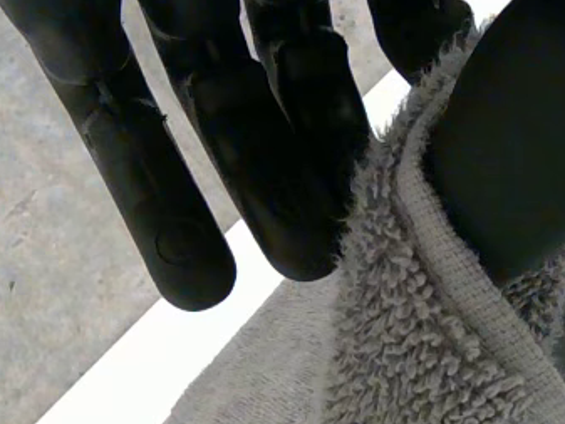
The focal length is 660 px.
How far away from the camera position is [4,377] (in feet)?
1.981

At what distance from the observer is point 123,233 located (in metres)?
0.643

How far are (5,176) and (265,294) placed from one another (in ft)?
0.827

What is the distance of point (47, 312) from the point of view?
61.8cm

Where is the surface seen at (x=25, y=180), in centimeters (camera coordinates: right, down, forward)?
(-21.7, -2.5, 61.0)

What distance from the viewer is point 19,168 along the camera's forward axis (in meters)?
0.608

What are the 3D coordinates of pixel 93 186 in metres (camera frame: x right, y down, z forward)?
(-0.168, -0.021, 0.633)

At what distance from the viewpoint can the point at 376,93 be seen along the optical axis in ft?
2.386

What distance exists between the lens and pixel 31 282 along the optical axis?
2.007 feet

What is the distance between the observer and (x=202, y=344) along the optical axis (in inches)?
20.39

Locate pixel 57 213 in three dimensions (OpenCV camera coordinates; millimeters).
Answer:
(-196, 4, 620)

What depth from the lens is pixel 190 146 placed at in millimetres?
669

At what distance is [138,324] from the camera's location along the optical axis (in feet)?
2.093
